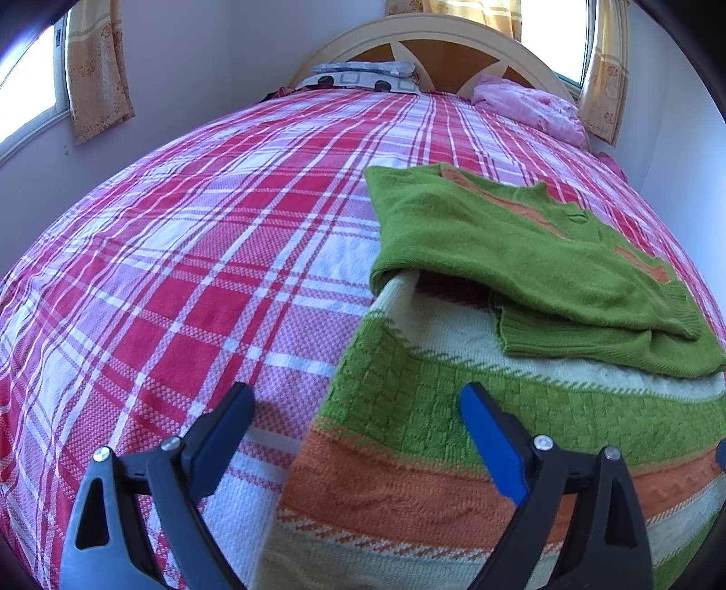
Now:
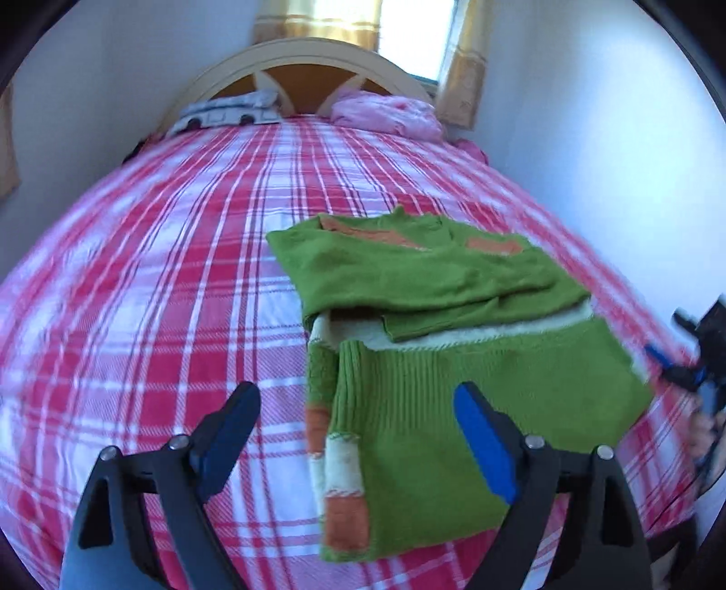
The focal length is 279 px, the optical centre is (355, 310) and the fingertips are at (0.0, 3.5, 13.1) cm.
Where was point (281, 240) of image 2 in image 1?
[382, 177]
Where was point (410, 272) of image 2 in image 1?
[550, 259]
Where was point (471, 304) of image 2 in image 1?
[620, 330]
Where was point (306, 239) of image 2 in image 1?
[416, 182]
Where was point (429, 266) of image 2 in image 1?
[574, 260]
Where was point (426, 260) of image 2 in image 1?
[571, 251]
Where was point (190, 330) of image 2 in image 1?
[222, 259]
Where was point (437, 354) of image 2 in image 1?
[565, 395]
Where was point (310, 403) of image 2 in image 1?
[320, 418]
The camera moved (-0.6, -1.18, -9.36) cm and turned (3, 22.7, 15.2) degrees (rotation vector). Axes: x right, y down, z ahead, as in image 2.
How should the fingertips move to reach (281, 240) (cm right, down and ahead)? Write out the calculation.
Same point in image 1: (382, 177)
Lens distortion: too large to triangulate
Depth by eye: about 29.9 cm
Right of the camera: about -8.3 cm
Down from the camera: about -7.9 cm
From the fingertips = (right, down, depth) - fingertips = (-8.3, -7.9, 29.9) - (0.0, 3.5, 13.1) = (-8.3, -11.4, 16.8) cm
Between the fingers? no
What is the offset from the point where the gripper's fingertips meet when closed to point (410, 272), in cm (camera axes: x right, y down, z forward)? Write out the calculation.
Same point in image 1: (550, 259)
Lens distortion: too large to triangulate
Depth by eye: about 29.7 cm
Right of the camera: about 6.1 cm
Down from the camera: about -4.2 cm
From the fingertips = (right, down, depth) - fingertips = (6.1, -4.2, 29.7) - (0.0, 3.5, 13.1) = (6.1, -7.7, 16.6) cm
Between the fingers? no
